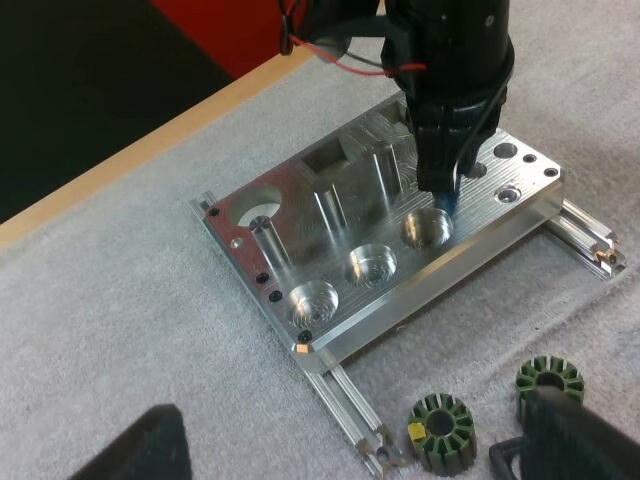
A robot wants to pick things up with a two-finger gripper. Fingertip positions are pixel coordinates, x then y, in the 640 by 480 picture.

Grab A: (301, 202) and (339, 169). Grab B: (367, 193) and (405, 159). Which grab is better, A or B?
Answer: B

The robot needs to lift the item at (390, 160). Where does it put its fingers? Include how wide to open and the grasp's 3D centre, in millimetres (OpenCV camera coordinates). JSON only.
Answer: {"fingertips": [[361, 182], [412, 169]], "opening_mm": 40, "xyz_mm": [43, -59, 477]}

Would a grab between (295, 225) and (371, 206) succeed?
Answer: Yes

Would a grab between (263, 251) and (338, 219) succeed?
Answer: No

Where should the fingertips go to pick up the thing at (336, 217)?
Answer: [[308, 221], [355, 204]]

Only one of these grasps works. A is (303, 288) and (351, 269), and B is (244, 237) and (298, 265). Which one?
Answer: B

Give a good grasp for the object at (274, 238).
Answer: [[250, 261], [296, 238]]

